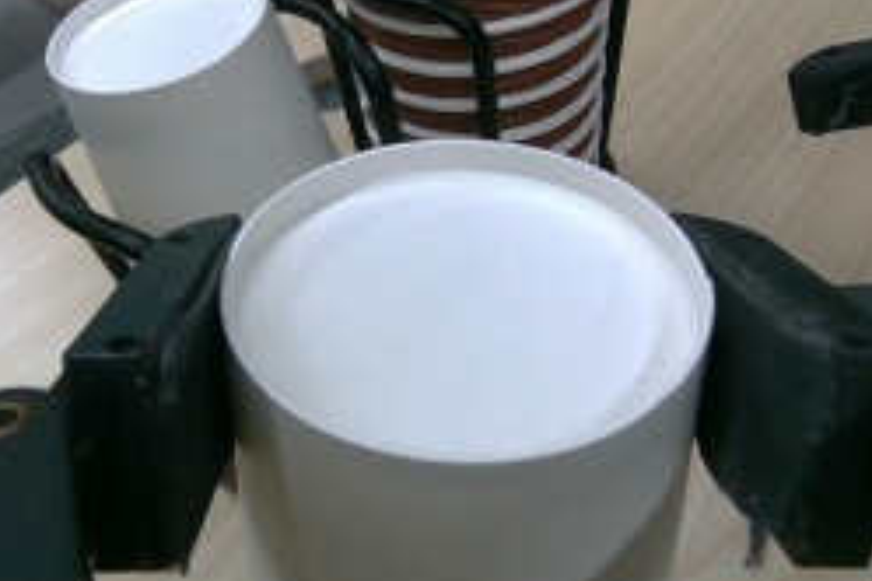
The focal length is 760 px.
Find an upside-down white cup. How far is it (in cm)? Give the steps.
Location: (467, 372)
Endpoints: (236, 386), (698, 386)
Apparent span = 698 − 236 = 462 px
Physical span ≈ 4.9 cm
Distance = focal length × physical span / apparent span = 760 × 4.9 / 462 = 8.1 cm
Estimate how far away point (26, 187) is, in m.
0.38
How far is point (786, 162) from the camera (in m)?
0.31
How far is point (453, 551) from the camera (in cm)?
7.5
